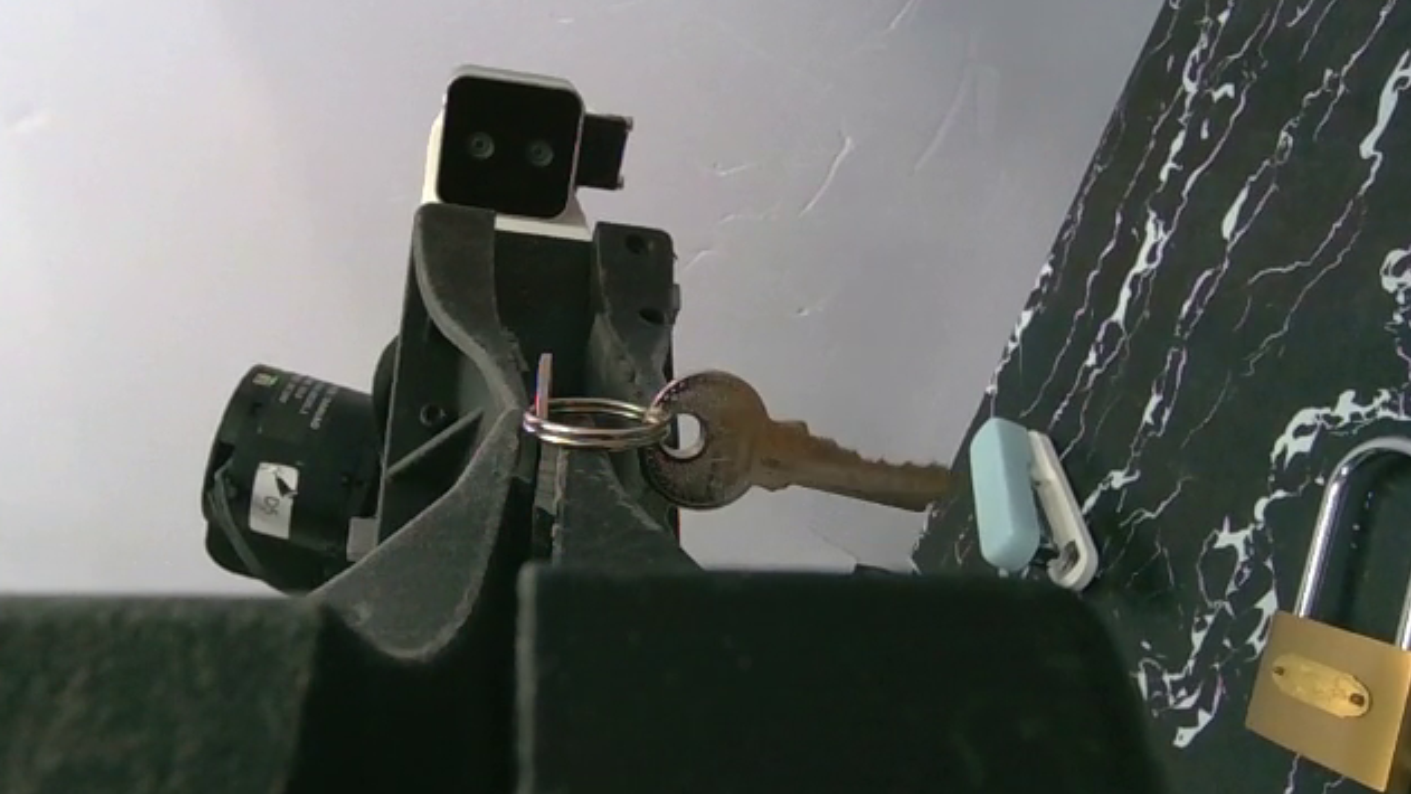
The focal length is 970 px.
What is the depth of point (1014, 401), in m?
0.609
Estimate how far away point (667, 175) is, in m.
0.652
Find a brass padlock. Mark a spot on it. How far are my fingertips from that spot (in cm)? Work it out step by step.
Where the fingertips would meet: at (542, 436), depth ≈ 14.9 cm
Brass padlock: at (1340, 696), depth ≈ 31.9 cm
Forward = object depth - fingertip depth = 31.9 - 14.9 = 17.0 cm
Right of the fingertips ≈ 25.6 cm
Down from the fingertips ≈ 10.7 cm
Distance = sqrt(forward^2 + right^2 + down^2) = sqrt(17.0^2 + 25.6^2 + 10.7^2) = 32.5 cm
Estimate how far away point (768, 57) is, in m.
0.632
